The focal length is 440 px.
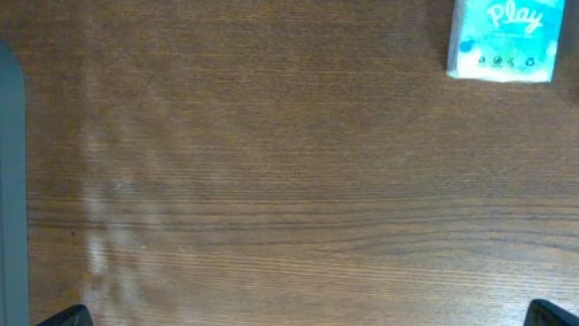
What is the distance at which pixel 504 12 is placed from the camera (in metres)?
0.227

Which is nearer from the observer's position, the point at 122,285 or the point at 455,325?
the point at 455,325

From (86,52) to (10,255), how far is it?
0.480 ft

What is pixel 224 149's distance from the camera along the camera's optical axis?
0.289 metres

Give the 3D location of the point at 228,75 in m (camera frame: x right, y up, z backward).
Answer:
(-0.038, 0.055, -0.281)

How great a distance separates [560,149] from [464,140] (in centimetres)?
5.9

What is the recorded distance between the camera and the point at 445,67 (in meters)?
0.262

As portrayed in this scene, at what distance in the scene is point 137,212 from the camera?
0.304 metres

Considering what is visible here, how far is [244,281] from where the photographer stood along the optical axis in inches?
11.88

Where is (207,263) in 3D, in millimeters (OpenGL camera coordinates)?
(-57, -70, -303)

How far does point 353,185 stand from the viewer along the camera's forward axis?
0.281m

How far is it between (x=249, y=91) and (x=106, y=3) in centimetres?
10.7

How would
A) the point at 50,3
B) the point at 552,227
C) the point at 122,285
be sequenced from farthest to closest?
the point at 122,285 → the point at 50,3 → the point at 552,227

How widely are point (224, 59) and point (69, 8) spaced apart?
0.106 metres

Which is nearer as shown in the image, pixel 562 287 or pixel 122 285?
pixel 562 287

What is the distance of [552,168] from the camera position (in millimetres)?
262

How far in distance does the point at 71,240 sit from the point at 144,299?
0.066 meters

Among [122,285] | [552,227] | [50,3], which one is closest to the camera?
[552,227]

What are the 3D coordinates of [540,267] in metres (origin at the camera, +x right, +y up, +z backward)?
(0.164, -0.068, -0.273)

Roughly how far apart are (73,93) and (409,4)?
0.224 meters

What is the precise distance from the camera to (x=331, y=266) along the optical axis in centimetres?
29.2

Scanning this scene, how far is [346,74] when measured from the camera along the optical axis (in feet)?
0.887

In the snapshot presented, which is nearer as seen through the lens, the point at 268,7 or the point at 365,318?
the point at 268,7
